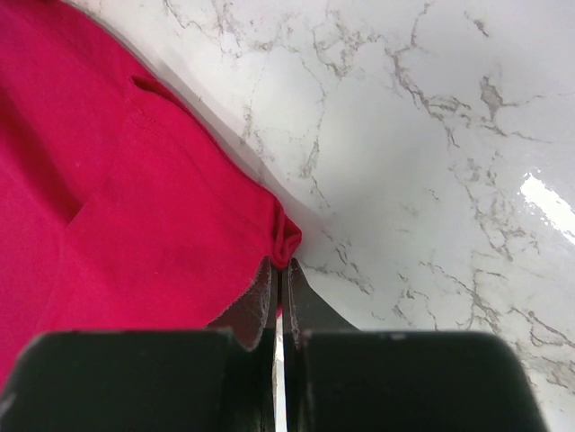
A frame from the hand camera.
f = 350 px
Prompt: please estimate depth for the surface at (305, 122)
[A] 14 cm
[B] 29 cm
Response: A

Prompt: please estimate depth for the surface at (322, 320)
[A] 16 cm
[B] 8 cm
Response: B

Prompt: please estimate depth for the surface at (324, 253)
[A] 8 cm
[B] 2 cm
[C] 15 cm
[D] 4 cm
Response: C

Prompt: please estimate depth for the surface at (504, 177)
[A] 12 cm
[B] 23 cm
[C] 6 cm
Response: A

Prompt: please estimate depth for the surface at (502, 355)
Response: 3 cm.

Prompt: please estimate depth for the surface at (247, 136)
[A] 16 cm
[B] 29 cm
Response: A

